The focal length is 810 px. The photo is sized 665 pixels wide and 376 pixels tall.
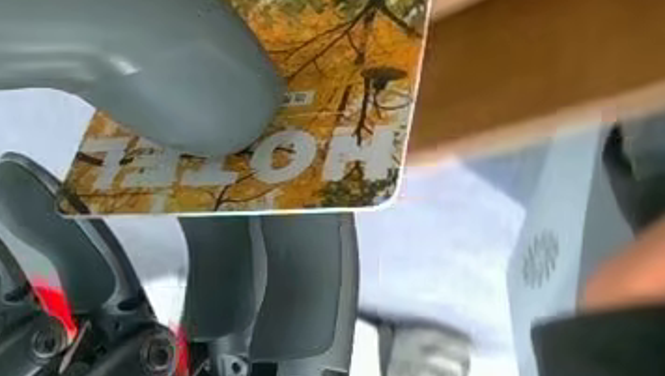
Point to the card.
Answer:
(275, 25)

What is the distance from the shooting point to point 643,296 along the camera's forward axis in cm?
76.9

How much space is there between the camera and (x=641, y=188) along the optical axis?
81.4cm

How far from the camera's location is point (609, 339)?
0.753 metres

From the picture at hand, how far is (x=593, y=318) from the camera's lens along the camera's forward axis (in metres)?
0.765

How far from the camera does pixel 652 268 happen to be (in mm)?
771
